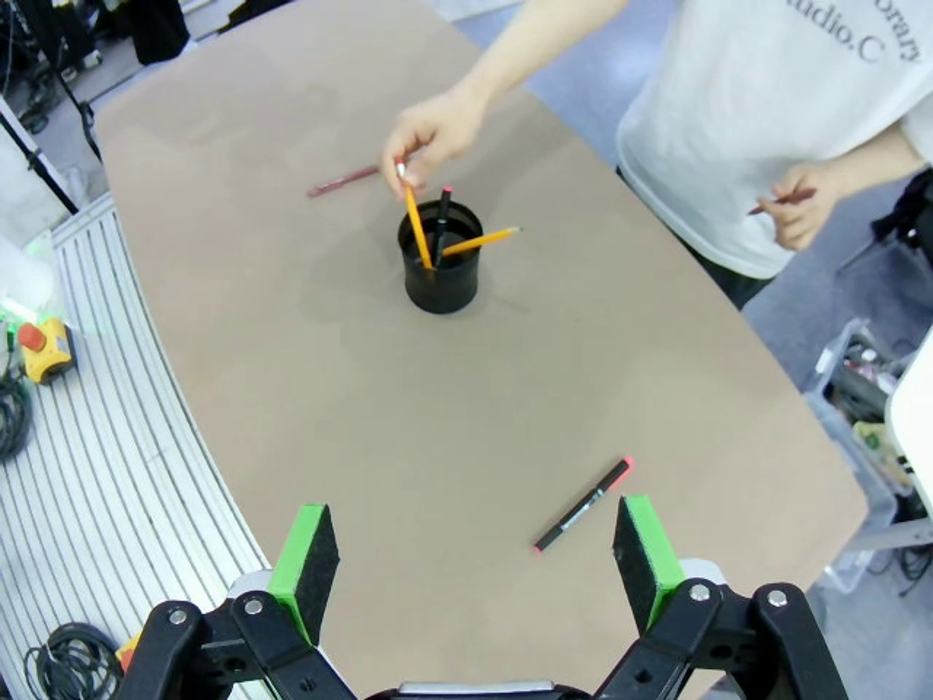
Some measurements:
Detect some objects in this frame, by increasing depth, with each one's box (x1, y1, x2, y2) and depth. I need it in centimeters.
1. black pencil cup: [398, 200, 483, 314], 52.6 cm
2. yellow emergency stop box: [17, 318, 74, 384], 63.2 cm
3. black cable coil: [0, 332, 32, 464], 63.4 cm
4. clear plastic bin: [805, 319, 897, 594], 123.1 cm

